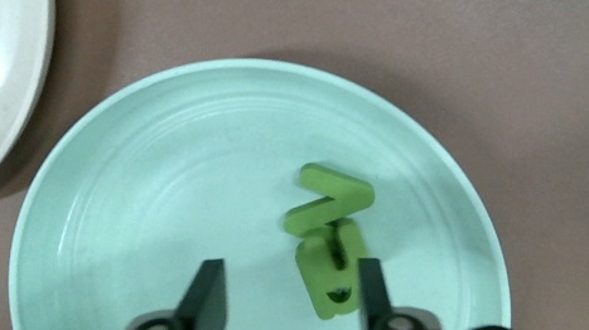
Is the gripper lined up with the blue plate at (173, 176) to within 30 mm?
No

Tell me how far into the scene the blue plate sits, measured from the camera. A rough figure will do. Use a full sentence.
The depth of the blue plate is 215 mm.

